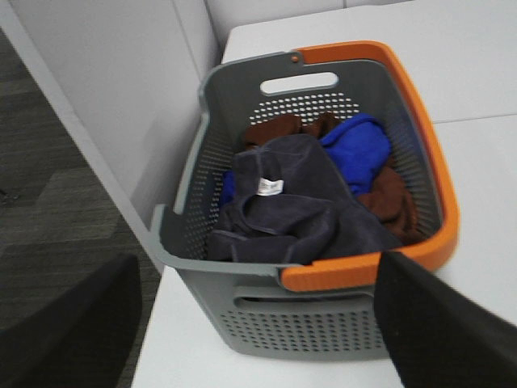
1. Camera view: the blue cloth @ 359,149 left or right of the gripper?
Right.
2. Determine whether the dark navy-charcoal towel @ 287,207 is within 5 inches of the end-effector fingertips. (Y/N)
N.
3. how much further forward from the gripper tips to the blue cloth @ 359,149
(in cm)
41.5 centimeters.
